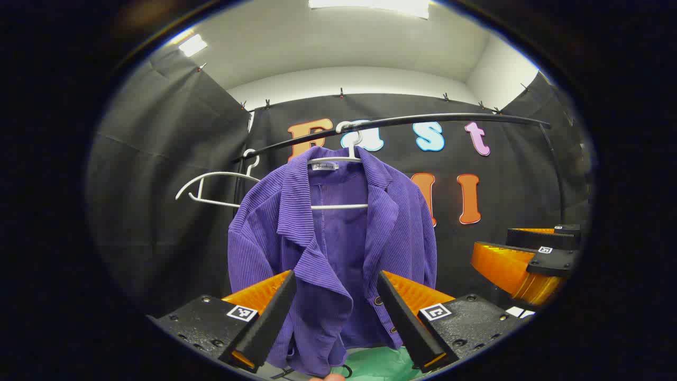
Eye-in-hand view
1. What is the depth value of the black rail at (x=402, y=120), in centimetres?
28.3 centimetres, roughly.
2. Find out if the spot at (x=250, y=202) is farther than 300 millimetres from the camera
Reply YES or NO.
NO
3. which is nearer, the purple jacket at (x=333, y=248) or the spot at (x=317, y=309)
Closer: the spot at (x=317, y=309)
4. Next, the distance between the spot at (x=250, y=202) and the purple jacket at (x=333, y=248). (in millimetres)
Estimated: 169 millimetres.
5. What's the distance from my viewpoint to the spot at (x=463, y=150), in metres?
0.761 metres, roughly.
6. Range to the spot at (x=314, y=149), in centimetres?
The camera is 27.5 centimetres from the spot at (x=314, y=149).
